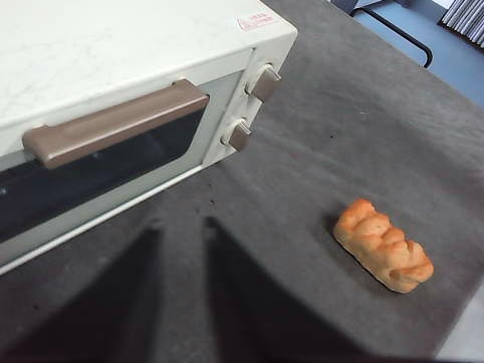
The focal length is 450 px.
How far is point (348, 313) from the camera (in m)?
0.471
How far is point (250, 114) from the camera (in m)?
0.503
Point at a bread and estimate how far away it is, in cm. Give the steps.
Location: (385, 245)
Endpoints: (365, 268), (400, 229)
Size in pixels = √((400 − 365)² + (268 − 229)²) = 52 px
Actual size ≈ 5.7 cm
Depth = focal length × actual size / size in pixels = 450 × 5.7 / 52 = 49.3 cm
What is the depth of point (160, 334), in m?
0.403
